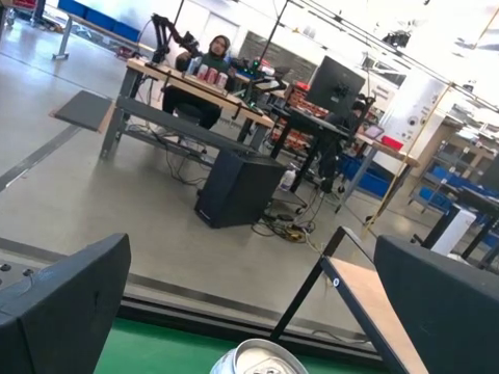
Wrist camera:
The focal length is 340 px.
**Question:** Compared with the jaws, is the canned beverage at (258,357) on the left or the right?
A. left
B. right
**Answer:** B

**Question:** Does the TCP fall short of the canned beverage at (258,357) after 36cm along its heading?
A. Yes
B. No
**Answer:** B

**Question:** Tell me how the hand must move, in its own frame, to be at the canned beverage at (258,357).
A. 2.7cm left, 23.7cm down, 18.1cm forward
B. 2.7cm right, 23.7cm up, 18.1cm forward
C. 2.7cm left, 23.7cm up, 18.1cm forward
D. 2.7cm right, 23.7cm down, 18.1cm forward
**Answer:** D

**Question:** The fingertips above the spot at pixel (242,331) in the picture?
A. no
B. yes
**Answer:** B

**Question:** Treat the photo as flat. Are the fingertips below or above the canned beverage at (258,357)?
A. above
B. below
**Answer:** A

